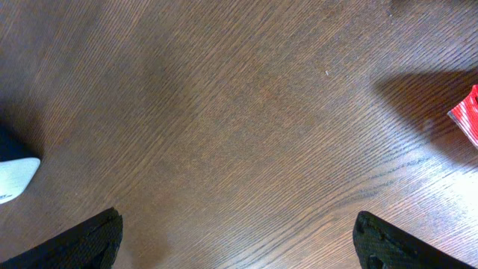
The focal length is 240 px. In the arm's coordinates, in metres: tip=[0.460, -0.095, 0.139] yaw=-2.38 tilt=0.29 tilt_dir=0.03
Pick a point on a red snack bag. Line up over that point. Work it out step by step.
Red snack bag: at (464, 114)
Spot straight below the gripper: (270, 135)
Offset right in the image: about 0.127 m
Offset up in the image: about 0.033 m
Image right, in the arm's axes = (cos(yaw), sin(yaw)) = (cos(-2.38), sin(-2.38)) = (-0.724, -0.690)
Image up, in the arm's axes = (-sin(yaw), cos(yaw)) = (0.690, -0.724)
Move = offset right * image right + offset up * image up = 0.127 * (-0.724, -0.690) + 0.033 * (0.690, -0.724) = (-0.069, -0.112) m
Goal = tip + move = (0.460, -0.095) + (-0.069, -0.112) = (0.391, -0.207) m
Length of the move = sqrt((-0.069)^2 + (-0.112)^2) = 0.132 m
Already lined up (within 0.02 m)? 0.132 >= 0.02, so no
